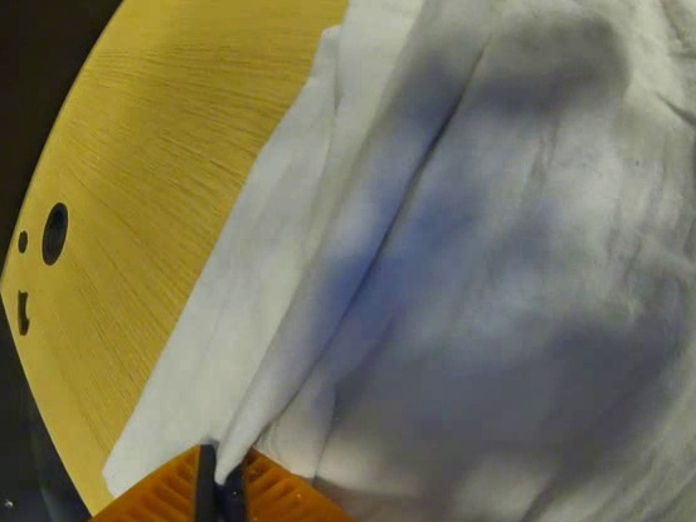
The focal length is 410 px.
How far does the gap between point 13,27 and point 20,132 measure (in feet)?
0.408

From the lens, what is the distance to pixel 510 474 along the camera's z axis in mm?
89

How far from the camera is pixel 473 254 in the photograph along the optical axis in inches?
4.11

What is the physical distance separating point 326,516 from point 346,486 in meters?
0.021

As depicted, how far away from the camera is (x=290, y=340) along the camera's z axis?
112mm

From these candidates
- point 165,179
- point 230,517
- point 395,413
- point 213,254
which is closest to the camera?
point 230,517

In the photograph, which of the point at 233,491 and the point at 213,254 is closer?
the point at 233,491

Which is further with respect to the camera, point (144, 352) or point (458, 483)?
point (144, 352)

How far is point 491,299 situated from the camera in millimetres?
101

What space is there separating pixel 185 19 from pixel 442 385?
0.271m

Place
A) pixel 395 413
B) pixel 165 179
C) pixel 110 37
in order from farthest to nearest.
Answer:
pixel 110 37, pixel 165 179, pixel 395 413

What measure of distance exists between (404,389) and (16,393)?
0.467m

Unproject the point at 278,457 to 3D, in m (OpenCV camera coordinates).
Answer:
(-0.018, 0.070, 0.113)

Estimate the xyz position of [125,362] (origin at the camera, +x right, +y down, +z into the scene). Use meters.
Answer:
(-0.110, 0.060, 0.174)

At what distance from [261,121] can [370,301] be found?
99 millimetres

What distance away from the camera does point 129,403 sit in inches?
6.59

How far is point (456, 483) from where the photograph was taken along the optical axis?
95 millimetres

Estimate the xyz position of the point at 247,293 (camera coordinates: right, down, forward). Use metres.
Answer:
(-0.034, 0.013, 0.135)

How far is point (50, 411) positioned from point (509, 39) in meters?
0.351

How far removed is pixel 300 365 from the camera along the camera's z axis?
0.112 m

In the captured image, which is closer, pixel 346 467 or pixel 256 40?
pixel 346 467

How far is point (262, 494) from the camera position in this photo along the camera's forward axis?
93 millimetres

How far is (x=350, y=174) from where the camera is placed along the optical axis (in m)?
0.118
